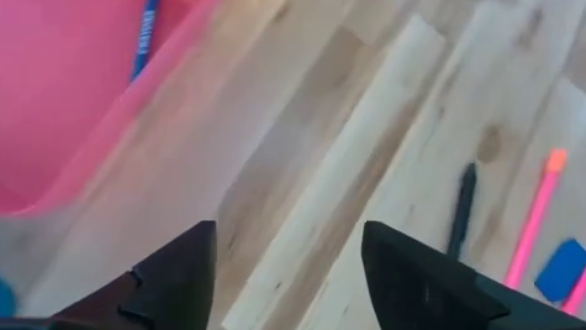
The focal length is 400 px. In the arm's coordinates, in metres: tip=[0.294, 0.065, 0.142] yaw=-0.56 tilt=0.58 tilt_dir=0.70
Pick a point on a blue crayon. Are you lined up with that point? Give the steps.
Blue crayon: pixel (147, 30)
Where the gripper would land: (228, 249)
Error right in the image ≈ -0.058 m
Error up in the image ≈ 0.142 m
Image right, in the arm's axes = (cos(yaw), sin(yaw)) = (cos(-0.56), sin(-0.56)) = (0.847, -0.531)
Image up, in the arm's axes = (-sin(yaw), cos(yaw)) = (0.531, 0.847)
Move = error right * image right + error up * image up = -0.058 * (0.847, -0.531) + 0.142 * (0.531, 0.847) = (0.026, 0.151) m
Goal = tip + move = (0.294, 0.065) + (0.026, 0.151) = (0.320, 0.216) m
Distance to move = sqrt(0.026^2 + 0.151^2) = 0.153 m
Lined up (within 0.02 m)? 0.153 >= 0.02, so no
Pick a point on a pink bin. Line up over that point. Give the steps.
Pink bin: pixel (10, 57)
Where the gripper would land: (228, 249)
Error right in the image ≈ -0.142 m
Error up in the image ≈ 0.119 m
Image right, in the arm's axes = (cos(yaw), sin(yaw)) = (cos(-0.56), sin(-0.56)) = (0.847, -0.531)
Image up, in the arm's axes = (-sin(yaw), cos(yaw)) = (0.531, 0.847)
Move = error right * image right + error up * image up = -0.142 * (0.847, -0.531) + 0.119 * (0.531, 0.847) = (-0.057, 0.176) m
Goal = tip + move = (0.294, 0.065) + (-0.057, 0.176) = (0.237, 0.241) m
Distance to move = sqrt((-0.057)^2 + 0.176^2) = 0.185 m
Lined up to begin with (within 0.02 m)? 0.185 >= 0.02, so no
